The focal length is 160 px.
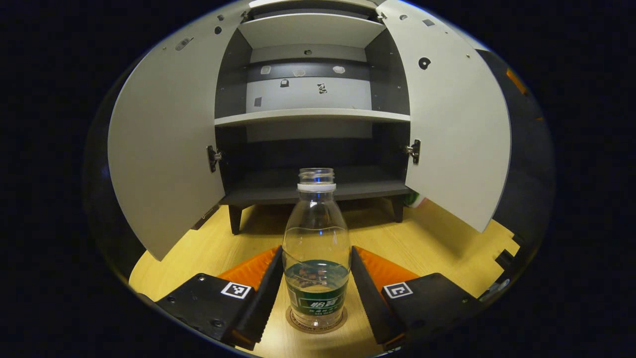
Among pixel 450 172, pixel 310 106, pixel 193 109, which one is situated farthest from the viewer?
pixel 310 106

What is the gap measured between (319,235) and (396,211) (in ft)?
1.204

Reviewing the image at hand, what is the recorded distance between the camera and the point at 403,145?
1.199 ft

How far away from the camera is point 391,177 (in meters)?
0.420

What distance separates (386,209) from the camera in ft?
1.574

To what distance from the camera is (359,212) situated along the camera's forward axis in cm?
47.3

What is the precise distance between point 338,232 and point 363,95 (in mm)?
629

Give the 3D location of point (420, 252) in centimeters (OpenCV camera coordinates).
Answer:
(24.1, 18.8, 27.6)

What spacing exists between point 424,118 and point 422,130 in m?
0.032

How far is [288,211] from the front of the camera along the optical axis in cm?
49.5

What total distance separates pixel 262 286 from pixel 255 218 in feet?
1.368

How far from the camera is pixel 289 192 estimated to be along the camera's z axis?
37.1 centimetres

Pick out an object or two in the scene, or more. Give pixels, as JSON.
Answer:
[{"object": "clear uncapped plastic bottle", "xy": [316, 248]}, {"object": "round brown coaster", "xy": [317, 329]}]

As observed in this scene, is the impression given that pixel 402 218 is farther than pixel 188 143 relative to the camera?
Yes

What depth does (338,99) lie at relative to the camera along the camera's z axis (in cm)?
53.1

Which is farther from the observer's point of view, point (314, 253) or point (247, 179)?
point (247, 179)

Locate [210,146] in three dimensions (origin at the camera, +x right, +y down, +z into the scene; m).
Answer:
(-0.211, -0.079, 0.259)

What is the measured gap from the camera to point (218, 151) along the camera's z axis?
0.298 m
